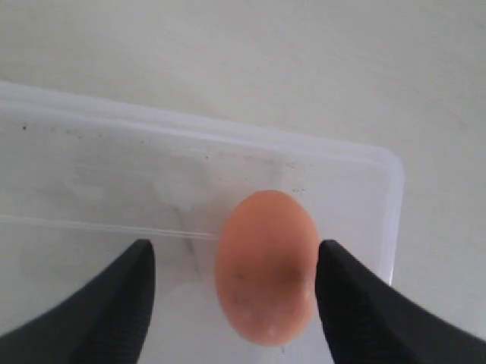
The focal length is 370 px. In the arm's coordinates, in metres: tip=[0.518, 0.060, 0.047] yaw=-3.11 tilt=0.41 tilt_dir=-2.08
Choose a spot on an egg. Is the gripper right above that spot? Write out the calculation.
Egg: pixel (266, 265)
Where the gripper would land: (231, 255)
Error right in the picture ≈ 0.012 m
Error up in the picture ≈ -0.003 m
Picture right, in the arm's axes = (cos(yaw), sin(yaw)) = (cos(-3.11), sin(-3.11)) = (-1.000, -0.032)
Picture up, in the arm's axes = (-sin(yaw), cos(yaw)) = (0.032, -1.000)
Move = error right × picture right + error up × picture up = 0.012 × (-1.000, -0.032) + (-0.003) × (0.032, -1.000) = (-0.012, 0.003) m
Goal = tip + move = (0.518, 0.060) + (-0.012, 0.003) = (0.506, 0.063) m
Length of the move = √((-0.012)² + 0.003²) = 0.012 m
Lined up (within 0.02 m)? 0.012 < 0.02, so yes
